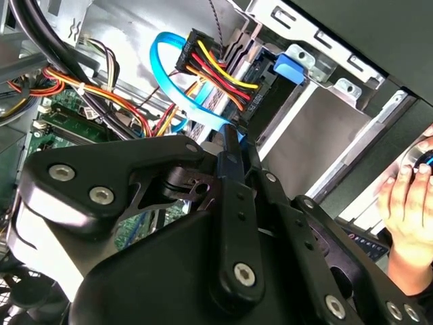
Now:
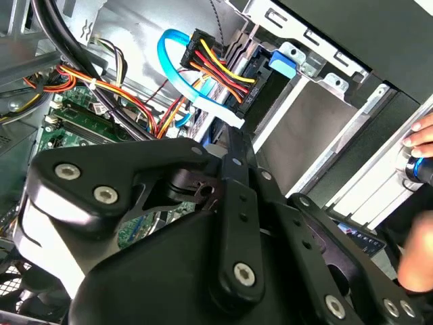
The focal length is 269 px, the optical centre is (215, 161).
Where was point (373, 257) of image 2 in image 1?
[377, 262]
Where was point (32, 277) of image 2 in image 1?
[21, 292]
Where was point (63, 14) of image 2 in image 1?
[49, 13]
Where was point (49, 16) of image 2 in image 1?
[30, 16]
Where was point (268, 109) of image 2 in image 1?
[273, 117]
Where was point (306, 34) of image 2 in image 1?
[316, 35]
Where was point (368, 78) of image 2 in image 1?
[384, 84]
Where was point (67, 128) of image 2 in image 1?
[57, 134]
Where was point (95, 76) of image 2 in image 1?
[84, 79]
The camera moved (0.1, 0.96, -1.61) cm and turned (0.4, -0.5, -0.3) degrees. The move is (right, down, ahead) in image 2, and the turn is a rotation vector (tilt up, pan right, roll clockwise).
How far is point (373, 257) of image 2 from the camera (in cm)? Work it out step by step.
Same point in image 1: (377, 262)
Lens distortion: small
Corrected for the turn = (377, 262) rotated by (-0.4, 0.5, 0.3) degrees = (380, 266)
Shift in y = 266 - 257 = 9 px, too small to triangulate
Depth ≈ 47.2 cm
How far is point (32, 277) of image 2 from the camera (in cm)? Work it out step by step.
Same point in image 1: (21, 292)
Lens distortion: small
Corrected for the turn = (21, 292) rotated by (-0.4, 0.5, 0.3) degrees = (23, 292)
Shift in y = 292 - 277 = 15 px
Pixels from centre = 292 - 161 = 131 px
Depth = (focal length × move down - pixels from centre × move ahead) / shift = (269 × 0.96 - 131 × (-1.61)) / 15 = (258.24 - (-210.91)) / 15 = 469.15 / 15 = 31.3 cm
